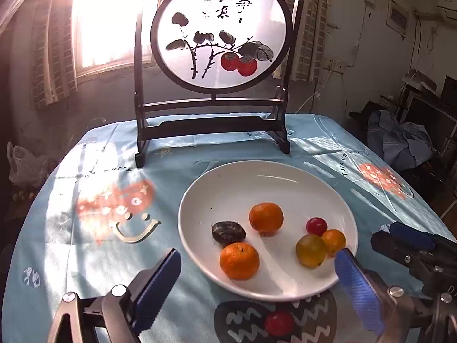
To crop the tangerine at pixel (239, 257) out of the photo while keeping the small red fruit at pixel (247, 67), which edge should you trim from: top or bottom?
Bottom.
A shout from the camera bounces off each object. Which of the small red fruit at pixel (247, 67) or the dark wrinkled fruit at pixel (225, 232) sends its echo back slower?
The small red fruit.
